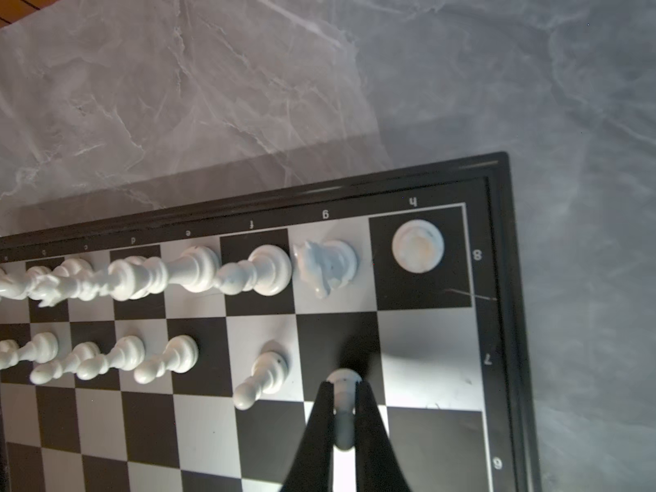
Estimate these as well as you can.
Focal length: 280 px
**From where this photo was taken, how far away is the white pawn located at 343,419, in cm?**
The camera is 8.4 centimetres from the white pawn located at 343,419.

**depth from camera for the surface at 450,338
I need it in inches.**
It's about 4.0 inches away.

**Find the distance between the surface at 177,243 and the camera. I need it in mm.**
Depth: 140 millimetres.

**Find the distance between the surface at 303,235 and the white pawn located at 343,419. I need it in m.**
About 0.065 metres.

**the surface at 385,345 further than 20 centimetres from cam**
No.

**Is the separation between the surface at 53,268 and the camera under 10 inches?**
Yes.

